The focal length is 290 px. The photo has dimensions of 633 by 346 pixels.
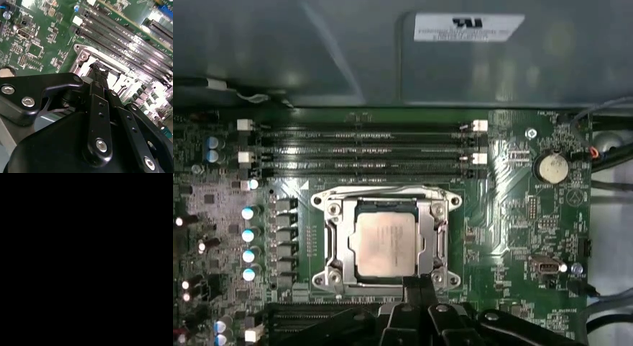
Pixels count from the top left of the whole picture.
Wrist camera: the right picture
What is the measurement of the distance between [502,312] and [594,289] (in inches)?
4.74

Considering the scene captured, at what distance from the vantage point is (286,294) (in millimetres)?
197

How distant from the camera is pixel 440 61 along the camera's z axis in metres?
0.11

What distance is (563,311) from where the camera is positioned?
202mm

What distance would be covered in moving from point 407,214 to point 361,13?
0.13 m

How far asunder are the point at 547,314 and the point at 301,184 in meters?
0.20

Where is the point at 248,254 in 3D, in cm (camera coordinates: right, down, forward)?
(-10.1, 5.2, 18.7)

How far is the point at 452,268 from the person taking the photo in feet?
0.65

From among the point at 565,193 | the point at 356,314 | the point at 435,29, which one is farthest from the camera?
the point at 565,193

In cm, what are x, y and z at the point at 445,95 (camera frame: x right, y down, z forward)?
(2.5, -4.7, 16.6)

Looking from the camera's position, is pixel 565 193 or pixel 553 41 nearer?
pixel 553 41

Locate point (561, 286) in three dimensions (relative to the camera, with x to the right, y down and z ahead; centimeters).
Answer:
(11.4, 7.8, 20.1)

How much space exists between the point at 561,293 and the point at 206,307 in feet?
0.82

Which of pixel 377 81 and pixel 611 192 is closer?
pixel 377 81

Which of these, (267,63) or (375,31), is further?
(267,63)

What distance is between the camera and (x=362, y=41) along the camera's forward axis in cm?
9.4

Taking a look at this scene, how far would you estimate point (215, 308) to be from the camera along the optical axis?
19.7 cm

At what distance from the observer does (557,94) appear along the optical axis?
162 millimetres

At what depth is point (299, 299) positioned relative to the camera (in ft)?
0.65

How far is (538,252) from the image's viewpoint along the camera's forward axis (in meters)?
0.20

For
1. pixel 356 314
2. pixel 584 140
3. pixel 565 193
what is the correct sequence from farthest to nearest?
pixel 565 193, pixel 584 140, pixel 356 314

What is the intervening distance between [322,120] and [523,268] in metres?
0.17

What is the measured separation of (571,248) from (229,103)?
0.822 ft
